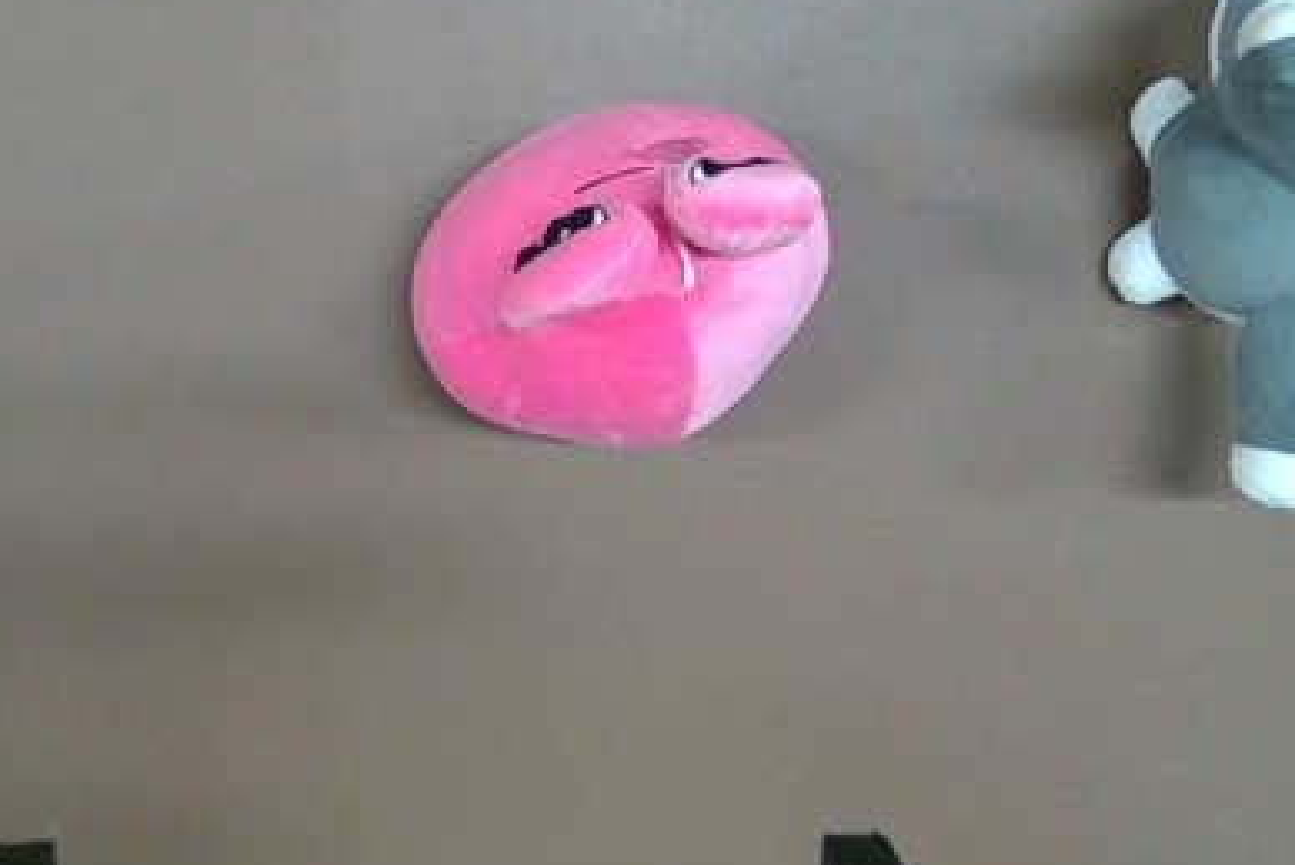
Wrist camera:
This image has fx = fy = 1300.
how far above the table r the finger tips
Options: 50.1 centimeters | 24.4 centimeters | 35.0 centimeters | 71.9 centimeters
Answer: 50.1 centimeters
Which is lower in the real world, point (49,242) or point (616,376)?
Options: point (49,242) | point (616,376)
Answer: point (49,242)
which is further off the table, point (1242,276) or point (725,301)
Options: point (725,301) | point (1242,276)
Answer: point (725,301)
